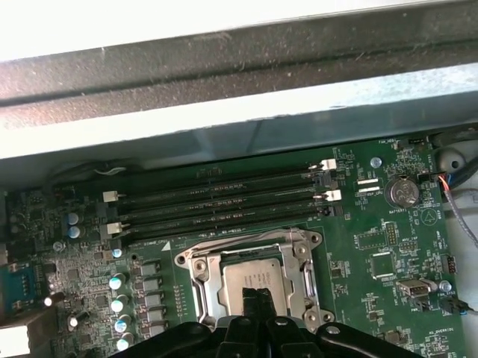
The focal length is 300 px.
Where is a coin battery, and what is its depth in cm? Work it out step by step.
Pixel: (405, 192)
Opposite edges: (385, 192), (419, 192)
Size in pixels = 419 - 385 = 34 px
Real size: about 2.3 cm
Depth = focal length * real size / size in pixels = 300 * 2.3 / 34 = 20.3 cm
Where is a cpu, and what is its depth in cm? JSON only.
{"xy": [250, 279], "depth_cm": 19.7}
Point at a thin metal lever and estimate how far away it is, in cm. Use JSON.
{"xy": [224, 251], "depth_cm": 20.1}
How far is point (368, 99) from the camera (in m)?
0.06
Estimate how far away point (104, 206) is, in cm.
20.4
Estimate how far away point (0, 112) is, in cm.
5.7
